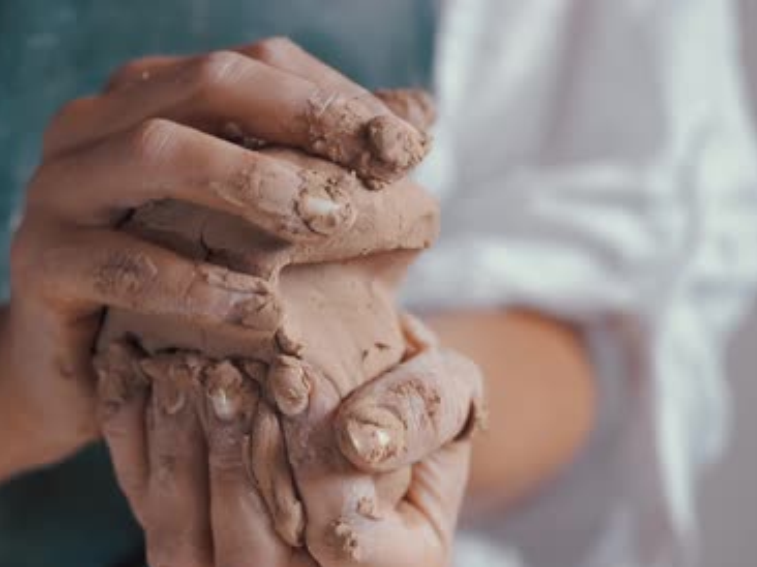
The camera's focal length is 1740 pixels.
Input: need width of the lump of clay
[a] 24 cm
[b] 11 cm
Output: b
